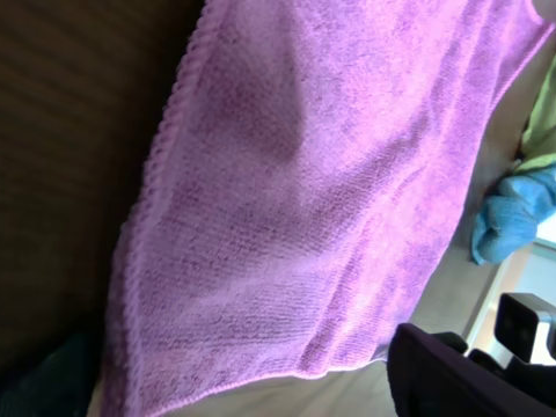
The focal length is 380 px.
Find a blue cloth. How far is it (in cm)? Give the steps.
Pixel: (499, 225)
Opposite edges: (494, 192), (536, 231)
Apparent span = √((536 − 494)² + (231 − 192)²) = 57 px
Actual span ≈ 7.4 cm
Depth = focal length × actual span ÷ apparent span = 380 × 7.4 ÷ 57 = 49.3 cm
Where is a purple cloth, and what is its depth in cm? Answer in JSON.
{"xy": [337, 93], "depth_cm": 13.8}
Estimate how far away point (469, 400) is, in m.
0.062
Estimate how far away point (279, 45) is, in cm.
10.6
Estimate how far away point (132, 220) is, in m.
0.085
